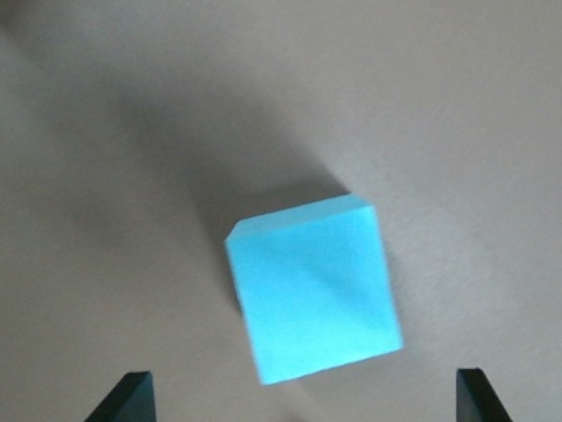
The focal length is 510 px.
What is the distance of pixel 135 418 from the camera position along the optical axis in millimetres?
142

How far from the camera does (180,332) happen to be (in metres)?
0.264

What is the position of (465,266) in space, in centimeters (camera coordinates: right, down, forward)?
(9.6, 2.9, 25.9)

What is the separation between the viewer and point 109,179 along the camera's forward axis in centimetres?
25.7

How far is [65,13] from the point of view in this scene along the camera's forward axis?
0.250 metres

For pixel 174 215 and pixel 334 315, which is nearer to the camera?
pixel 334 315

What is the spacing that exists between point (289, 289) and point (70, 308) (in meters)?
0.122

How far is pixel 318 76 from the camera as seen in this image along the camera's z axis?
0.823 ft

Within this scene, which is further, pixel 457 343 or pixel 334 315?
pixel 457 343

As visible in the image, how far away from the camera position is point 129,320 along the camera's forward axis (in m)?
0.263

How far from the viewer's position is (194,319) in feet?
0.864

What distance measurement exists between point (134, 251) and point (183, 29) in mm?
110

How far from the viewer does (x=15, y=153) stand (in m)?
0.256

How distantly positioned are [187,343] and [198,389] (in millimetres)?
24

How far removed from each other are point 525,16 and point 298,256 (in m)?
0.172

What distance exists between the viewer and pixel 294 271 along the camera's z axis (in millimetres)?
203

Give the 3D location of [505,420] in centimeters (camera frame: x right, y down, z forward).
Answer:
(5.2, 4.9, 11.6)

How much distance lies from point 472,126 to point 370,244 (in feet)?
0.325

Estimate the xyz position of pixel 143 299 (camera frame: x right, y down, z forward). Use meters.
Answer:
(-0.066, 0.043, 0.263)

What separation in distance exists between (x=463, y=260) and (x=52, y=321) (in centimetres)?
20.6
